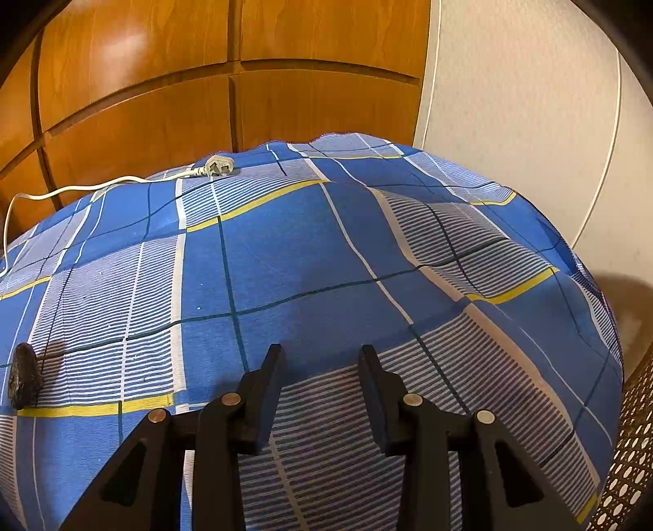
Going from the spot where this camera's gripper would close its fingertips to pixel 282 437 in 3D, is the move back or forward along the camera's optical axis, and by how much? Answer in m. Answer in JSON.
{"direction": "back", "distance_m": 0.033}

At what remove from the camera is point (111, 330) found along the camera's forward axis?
0.12 meters

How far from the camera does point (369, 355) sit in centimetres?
10.7

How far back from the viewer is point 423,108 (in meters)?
0.44

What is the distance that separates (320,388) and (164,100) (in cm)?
45.1

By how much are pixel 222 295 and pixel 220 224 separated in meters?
0.09

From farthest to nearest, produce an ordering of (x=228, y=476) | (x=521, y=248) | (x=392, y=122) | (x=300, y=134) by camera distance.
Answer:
(x=392, y=122) > (x=300, y=134) > (x=521, y=248) > (x=228, y=476)

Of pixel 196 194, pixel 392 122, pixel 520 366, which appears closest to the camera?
pixel 520 366

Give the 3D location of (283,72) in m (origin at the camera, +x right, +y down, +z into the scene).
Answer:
(-0.063, -0.358, 0.307)

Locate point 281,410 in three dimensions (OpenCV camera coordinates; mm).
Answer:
(-18, 59, 106)

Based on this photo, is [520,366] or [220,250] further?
[220,250]

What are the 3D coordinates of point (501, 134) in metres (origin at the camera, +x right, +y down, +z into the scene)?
(0.323, -0.270, 0.302)

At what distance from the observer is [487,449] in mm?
48

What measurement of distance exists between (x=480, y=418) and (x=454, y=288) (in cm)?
11.4

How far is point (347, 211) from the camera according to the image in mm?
205

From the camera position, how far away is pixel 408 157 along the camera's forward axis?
0.37 meters

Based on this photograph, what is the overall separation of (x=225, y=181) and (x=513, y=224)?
36.2 cm

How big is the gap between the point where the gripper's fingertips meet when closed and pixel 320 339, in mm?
10

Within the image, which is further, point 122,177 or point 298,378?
point 122,177

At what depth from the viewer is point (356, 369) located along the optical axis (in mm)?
124

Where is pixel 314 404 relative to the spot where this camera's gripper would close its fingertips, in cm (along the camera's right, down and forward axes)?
(-0.4, 2.0, -2.0)

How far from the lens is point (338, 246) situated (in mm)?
194

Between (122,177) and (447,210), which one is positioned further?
(122,177)

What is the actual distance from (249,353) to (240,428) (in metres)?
0.06

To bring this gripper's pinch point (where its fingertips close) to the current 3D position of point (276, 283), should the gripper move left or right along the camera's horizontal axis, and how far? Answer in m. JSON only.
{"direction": "left", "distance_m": 0.030}

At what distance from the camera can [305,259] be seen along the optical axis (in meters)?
0.18

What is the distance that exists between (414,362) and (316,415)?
0.201 feet
